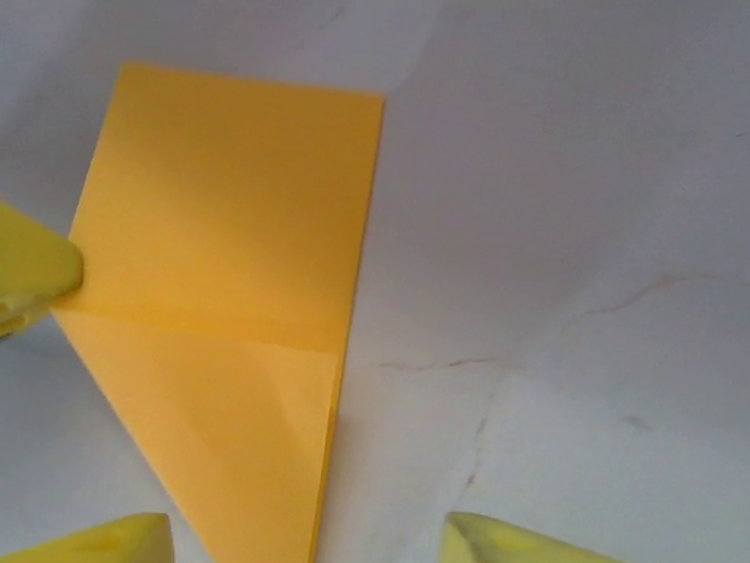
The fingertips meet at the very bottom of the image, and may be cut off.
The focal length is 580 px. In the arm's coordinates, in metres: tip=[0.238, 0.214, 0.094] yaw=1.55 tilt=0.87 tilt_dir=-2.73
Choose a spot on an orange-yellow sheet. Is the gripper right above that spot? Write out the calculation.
Orange-yellow sheet: at (218, 233)
Going straight down, the gripper lands at: (434, 531)
Gap right in the picture ≈ -0.064 m
Gap up in the picture ≈ 0.099 m
Picture right, in the arm's axes = (cos(yaw), sin(yaw)) = (cos(1.55), sin(1.55)) = (0.021, 1.000)
Picture up, in the arm's axes = (-sin(yaw), cos(yaw)) = (-1.000, 0.021)
Move = gap right · picture right + gap up · picture up = -0.064 · (0.021, 1.000) + 0.099 · (-1.000, 0.021) = (-0.100, -0.062) m
Target = tip + move = (0.238, 0.214) + (-0.100, -0.062) = (0.138, 0.152) m
Length of the move = √((-0.100)² + (-0.062)²) = 0.118 m
Lined up (within 0.02 m)? 0.118 ≥ 0.02, so no
